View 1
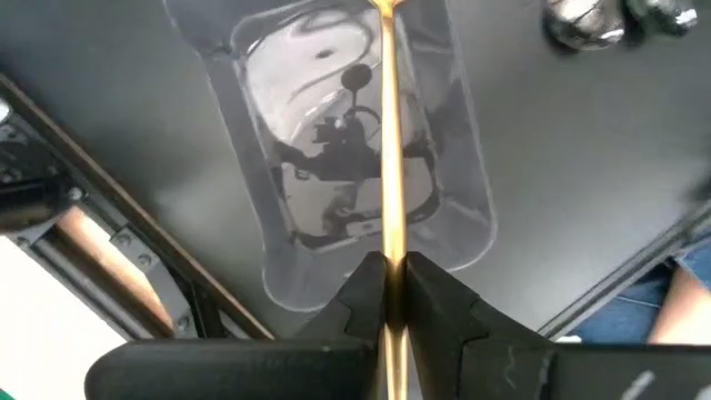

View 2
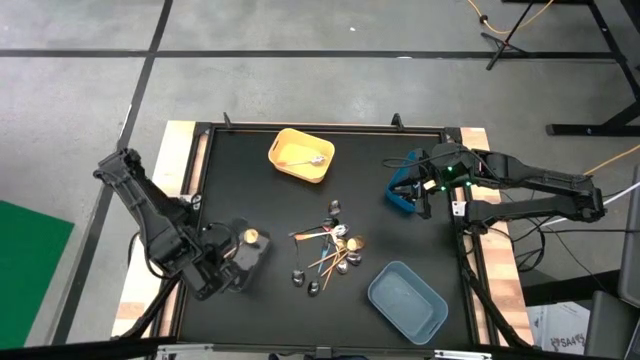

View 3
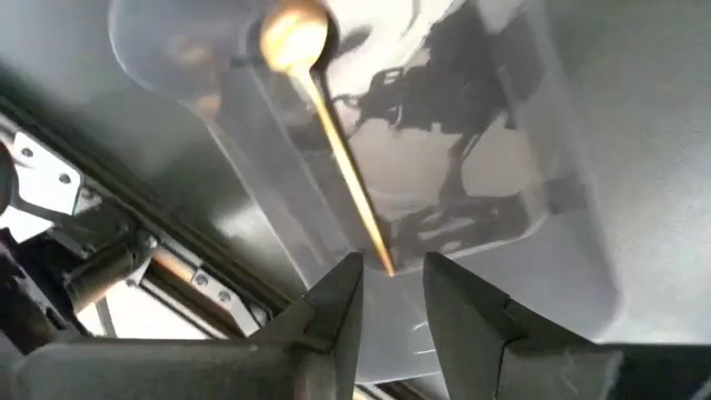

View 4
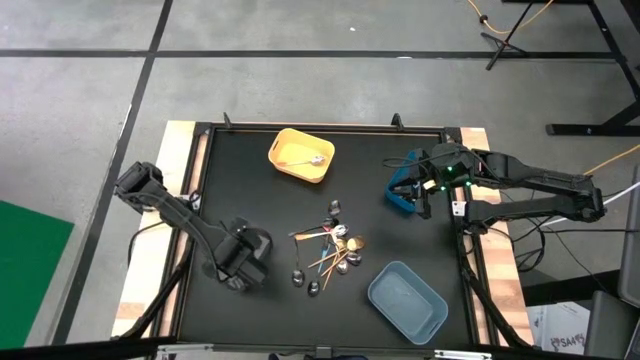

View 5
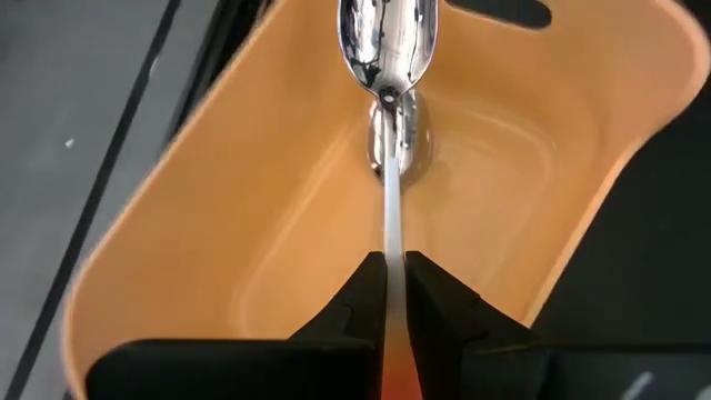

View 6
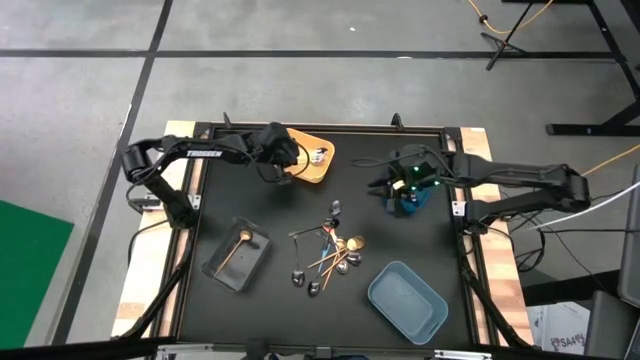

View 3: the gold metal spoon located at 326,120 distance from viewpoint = 201 mm
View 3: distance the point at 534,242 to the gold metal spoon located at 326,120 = 139 mm
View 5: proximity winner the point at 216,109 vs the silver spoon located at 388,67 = The silver spoon located at 388,67
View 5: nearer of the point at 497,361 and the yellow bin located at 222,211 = The point at 497,361
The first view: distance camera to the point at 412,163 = 267 mm
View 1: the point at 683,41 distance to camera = 265 mm
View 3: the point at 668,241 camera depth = 191 mm
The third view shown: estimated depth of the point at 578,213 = 195 mm
